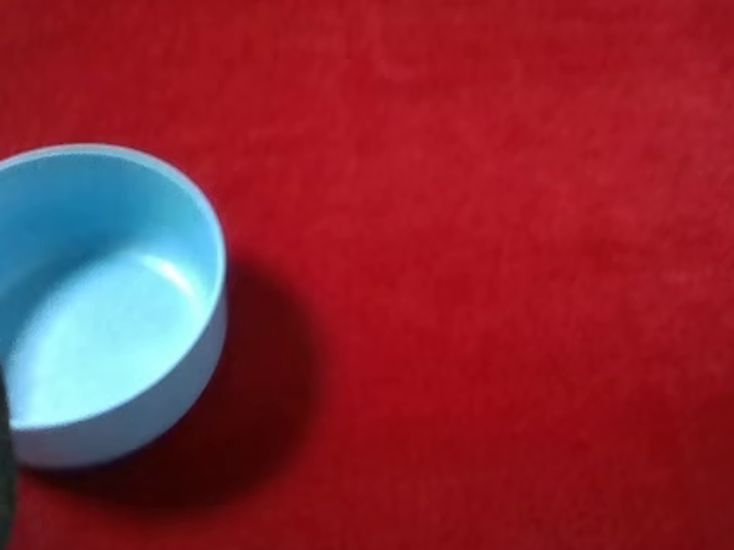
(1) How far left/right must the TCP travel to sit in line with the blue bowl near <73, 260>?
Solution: 12.9 cm left.
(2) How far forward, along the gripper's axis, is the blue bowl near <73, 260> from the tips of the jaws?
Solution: 28.1 cm forward.
